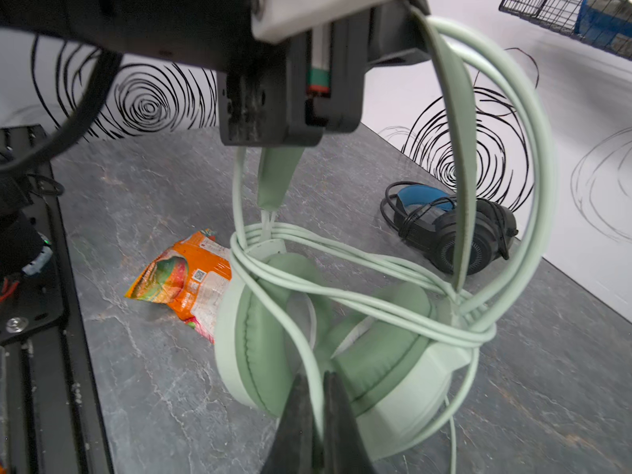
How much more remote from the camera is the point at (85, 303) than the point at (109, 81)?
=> ~8.4 inches.
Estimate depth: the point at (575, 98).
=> ~18.6 inches.
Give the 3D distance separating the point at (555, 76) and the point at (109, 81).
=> ~26.8 inches.
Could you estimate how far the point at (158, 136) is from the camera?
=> ~21.3 inches.
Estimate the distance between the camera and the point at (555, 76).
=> ~19.0 inches.
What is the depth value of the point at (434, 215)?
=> ~17.6 inches.
